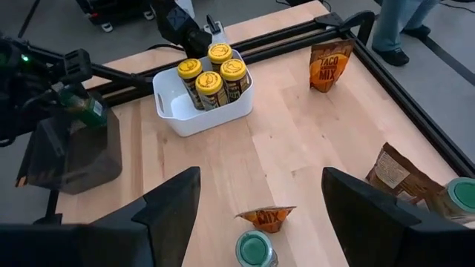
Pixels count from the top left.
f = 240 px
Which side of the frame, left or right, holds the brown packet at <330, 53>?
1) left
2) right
2) right
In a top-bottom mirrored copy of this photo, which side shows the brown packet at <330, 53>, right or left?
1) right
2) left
1) right
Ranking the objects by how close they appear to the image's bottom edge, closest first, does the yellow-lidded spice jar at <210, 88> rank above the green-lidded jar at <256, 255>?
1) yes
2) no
2) no
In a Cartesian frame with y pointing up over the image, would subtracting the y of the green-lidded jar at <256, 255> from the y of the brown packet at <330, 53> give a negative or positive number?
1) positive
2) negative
1) positive
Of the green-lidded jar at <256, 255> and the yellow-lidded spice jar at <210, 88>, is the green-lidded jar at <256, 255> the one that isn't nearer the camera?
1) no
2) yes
1) no
